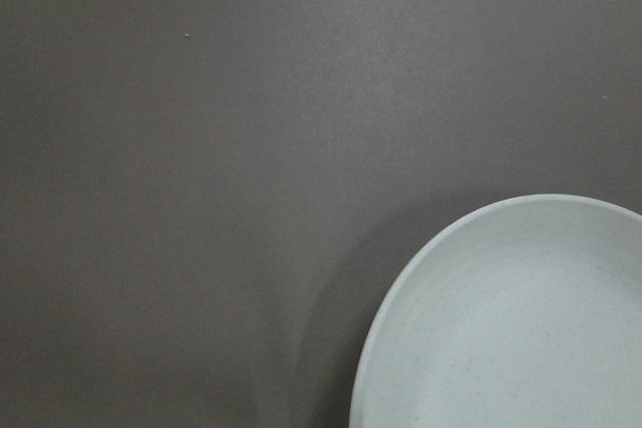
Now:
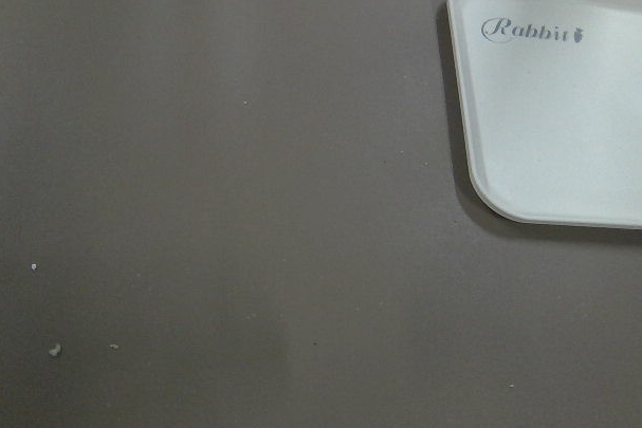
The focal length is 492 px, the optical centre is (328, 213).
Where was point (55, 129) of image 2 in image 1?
out of view
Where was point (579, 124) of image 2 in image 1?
out of view
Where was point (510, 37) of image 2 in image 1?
out of view
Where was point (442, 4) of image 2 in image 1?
out of view
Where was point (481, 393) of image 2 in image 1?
[144, 37]
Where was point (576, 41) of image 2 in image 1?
out of view
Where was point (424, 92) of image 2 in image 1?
out of view
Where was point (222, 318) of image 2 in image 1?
out of view
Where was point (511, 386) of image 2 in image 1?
[185, 35]
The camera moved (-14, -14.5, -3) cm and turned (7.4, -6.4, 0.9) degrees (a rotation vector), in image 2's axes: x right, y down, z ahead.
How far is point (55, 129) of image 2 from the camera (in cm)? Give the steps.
Same point in image 1: out of view, so can't triangulate
Depth ~ 30.2 cm
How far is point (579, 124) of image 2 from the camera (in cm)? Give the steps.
Same point in image 1: out of view, so can't triangulate
Depth ~ 35.5 cm
